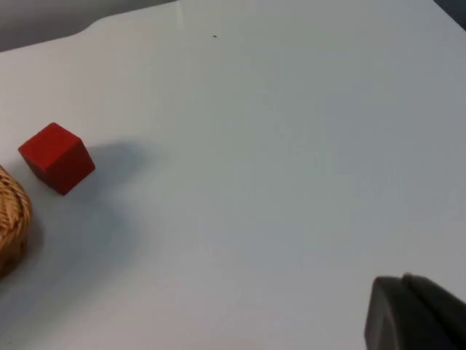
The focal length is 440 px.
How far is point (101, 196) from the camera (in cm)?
49.1
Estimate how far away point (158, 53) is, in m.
0.63
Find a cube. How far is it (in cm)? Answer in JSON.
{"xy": [57, 157], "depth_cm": 46.4}
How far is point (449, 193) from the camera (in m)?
0.45
